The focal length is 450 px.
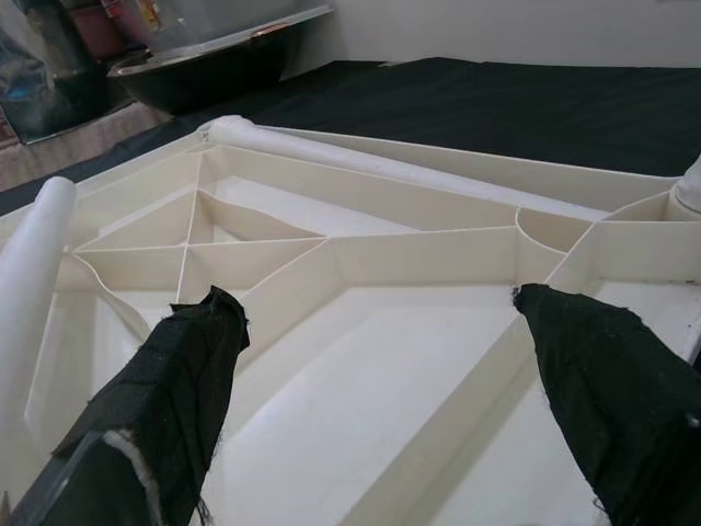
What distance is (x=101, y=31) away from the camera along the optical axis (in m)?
0.950

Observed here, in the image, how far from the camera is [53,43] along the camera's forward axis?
890 millimetres

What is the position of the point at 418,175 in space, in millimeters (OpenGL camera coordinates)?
(39, 54, -274)

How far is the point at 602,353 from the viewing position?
0.073 meters

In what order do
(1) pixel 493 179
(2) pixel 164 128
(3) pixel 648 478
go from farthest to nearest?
(2) pixel 164 128 > (1) pixel 493 179 > (3) pixel 648 478

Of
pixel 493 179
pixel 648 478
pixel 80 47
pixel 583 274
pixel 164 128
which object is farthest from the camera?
pixel 80 47

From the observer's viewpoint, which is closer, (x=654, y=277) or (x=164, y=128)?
(x=654, y=277)

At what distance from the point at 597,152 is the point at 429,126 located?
0.573 ft

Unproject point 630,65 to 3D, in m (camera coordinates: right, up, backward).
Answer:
(0.306, 0.221, -0.495)

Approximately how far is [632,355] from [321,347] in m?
0.153

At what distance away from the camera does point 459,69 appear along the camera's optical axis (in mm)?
626

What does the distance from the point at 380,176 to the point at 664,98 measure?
0.303 metres

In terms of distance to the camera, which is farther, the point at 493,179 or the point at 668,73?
the point at 668,73

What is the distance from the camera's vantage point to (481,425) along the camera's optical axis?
15.3 cm

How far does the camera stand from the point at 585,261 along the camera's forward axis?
175mm

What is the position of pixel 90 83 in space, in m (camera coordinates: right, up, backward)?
(-0.559, 0.382, -0.942)

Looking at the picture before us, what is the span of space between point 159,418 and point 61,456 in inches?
0.47

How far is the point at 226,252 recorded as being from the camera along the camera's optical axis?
0.805 ft

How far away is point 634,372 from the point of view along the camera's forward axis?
0.219ft

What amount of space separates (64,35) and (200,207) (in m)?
0.840

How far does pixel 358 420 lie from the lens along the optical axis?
16.8 centimetres

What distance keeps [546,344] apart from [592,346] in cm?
1.6

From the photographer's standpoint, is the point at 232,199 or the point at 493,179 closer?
the point at 493,179
